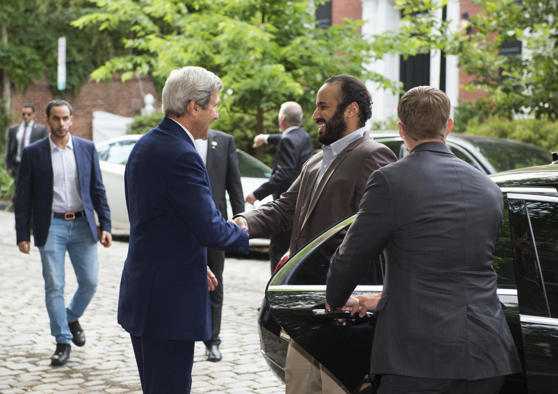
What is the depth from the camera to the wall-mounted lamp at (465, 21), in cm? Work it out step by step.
Edge pixels: (463, 12), (468, 34)
Actual size across the view: about 28.6 cm
Size in pixels = sqrt((468 - 463)^2 + (34 - 12)^2) = 23 px
Focal length: about 720 px
Depth = focal length * actual size / size in pixels = 720 * 28.6 / 23 = 895.3 cm
